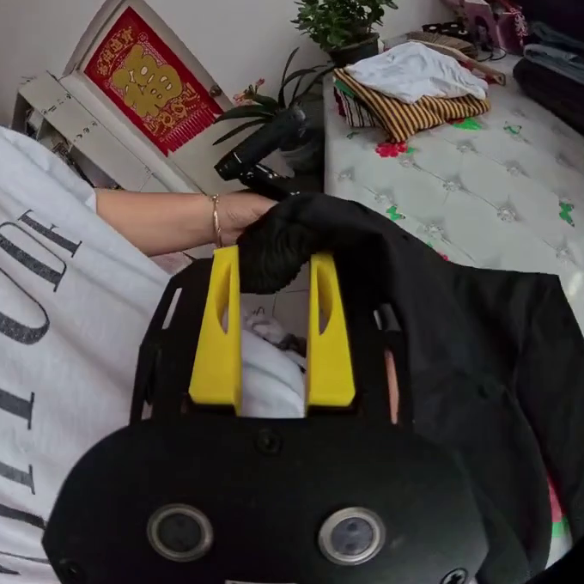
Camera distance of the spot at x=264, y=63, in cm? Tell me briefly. Relative to the camera, the spot at x=264, y=63 sits at a depth of 100.9 cm.
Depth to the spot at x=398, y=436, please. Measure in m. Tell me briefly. The distance from the camera to the spot at x=398, y=436 is 0.052 m.
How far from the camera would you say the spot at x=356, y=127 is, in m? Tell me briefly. The spot at x=356, y=127 has a depth from the camera of 0.607 m.
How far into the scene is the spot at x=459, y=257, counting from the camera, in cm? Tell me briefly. The camera sees the spot at x=459, y=257 at a depth of 37.4 cm.
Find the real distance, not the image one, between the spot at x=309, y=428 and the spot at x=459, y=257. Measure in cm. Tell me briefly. The spot at x=309, y=428 and the spot at x=459, y=257 sit about 44.3 cm from each other.
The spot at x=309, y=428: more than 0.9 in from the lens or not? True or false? true
